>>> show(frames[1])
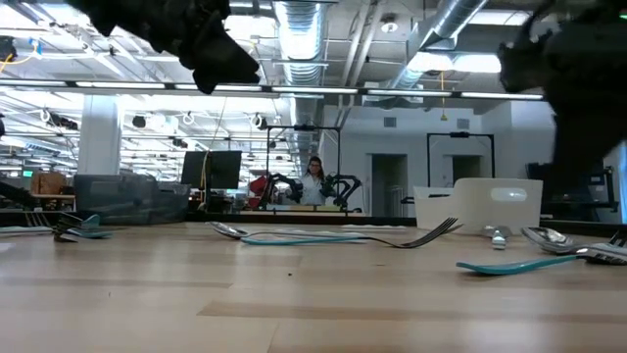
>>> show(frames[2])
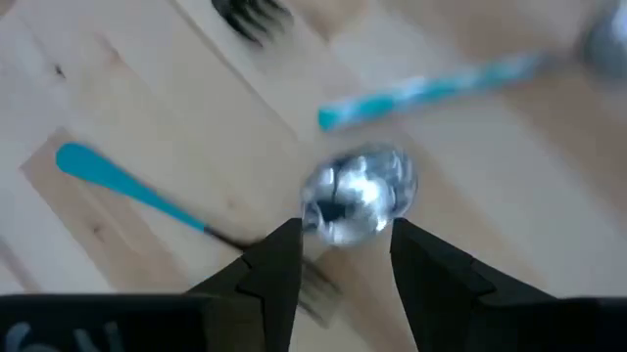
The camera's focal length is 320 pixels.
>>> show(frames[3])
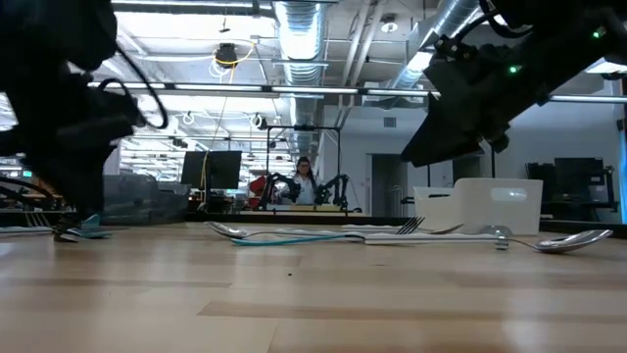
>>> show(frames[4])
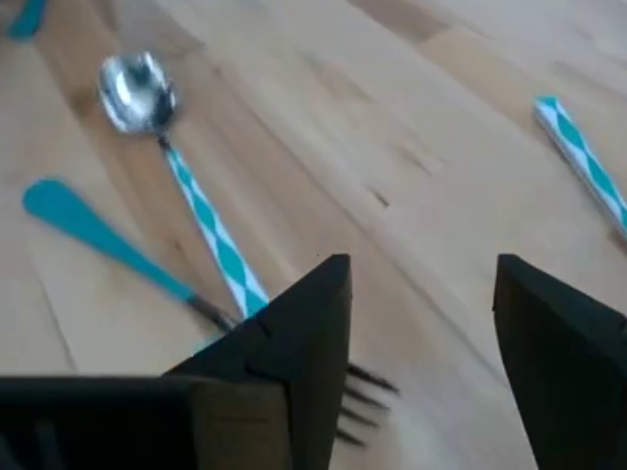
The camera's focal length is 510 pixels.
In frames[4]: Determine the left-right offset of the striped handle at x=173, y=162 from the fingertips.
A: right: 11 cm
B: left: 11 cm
B
